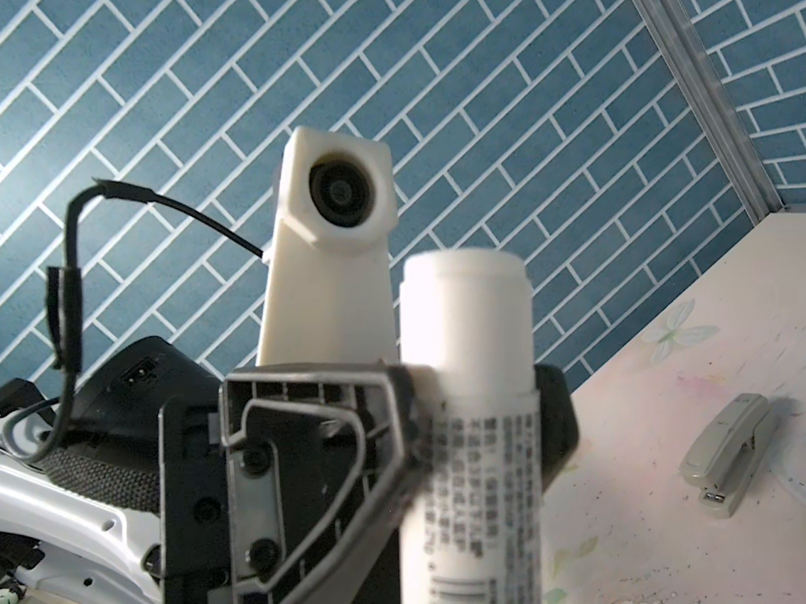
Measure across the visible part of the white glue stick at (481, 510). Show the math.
Physical span ≈ 2.1 cm
Edge pixels: (412, 510), (540, 510)
Span in pixels = 540 - 412 = 128 px
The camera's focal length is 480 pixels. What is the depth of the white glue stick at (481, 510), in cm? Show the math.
Depth = focal length * physical span / span in pixels = 480 * 2.1 / 128 = 7.9 cm
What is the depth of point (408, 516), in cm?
8.3
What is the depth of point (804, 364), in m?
0.451
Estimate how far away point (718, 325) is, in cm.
57.9
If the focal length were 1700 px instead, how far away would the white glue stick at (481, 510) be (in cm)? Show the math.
Depth = focal length * physical span / span in pixels = 1700 * 2.1 / 128 = 27.9 cm
